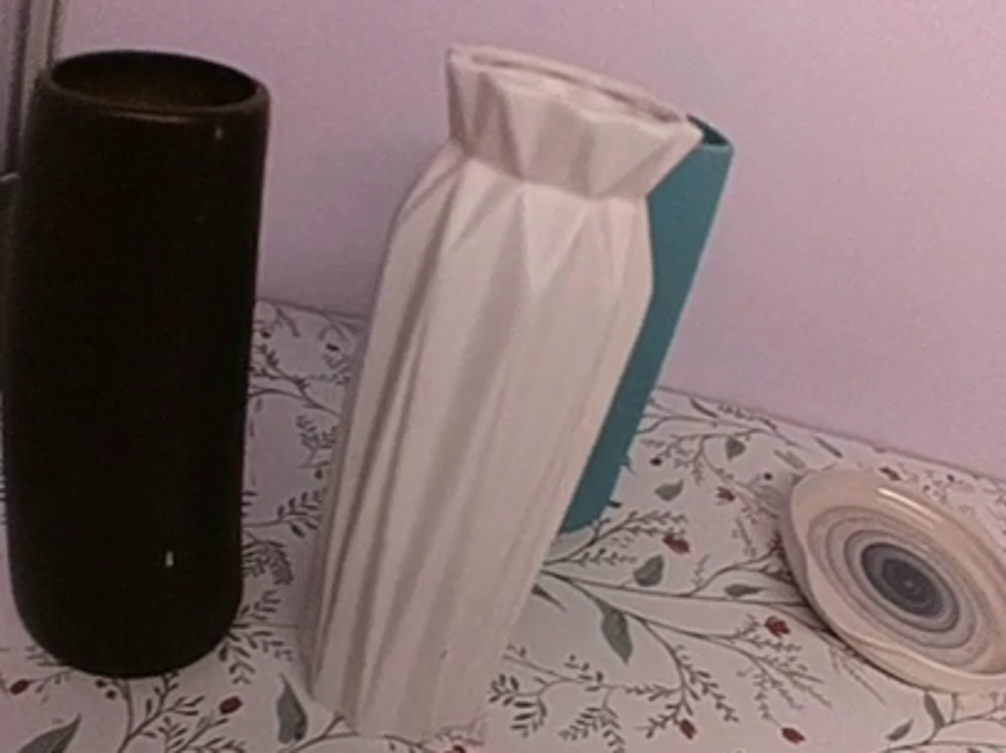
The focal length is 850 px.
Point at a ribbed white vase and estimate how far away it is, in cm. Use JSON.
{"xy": [516, 268], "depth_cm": 20.3}
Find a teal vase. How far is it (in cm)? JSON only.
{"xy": [682, 206], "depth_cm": 33.8}
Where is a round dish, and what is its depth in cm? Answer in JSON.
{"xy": [903, 578], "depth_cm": 49.9}
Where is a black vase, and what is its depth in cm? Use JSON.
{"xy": [137, 214], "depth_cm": 19.2}
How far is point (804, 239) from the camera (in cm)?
55.3
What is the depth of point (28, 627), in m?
0.28
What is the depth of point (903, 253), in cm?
56.4
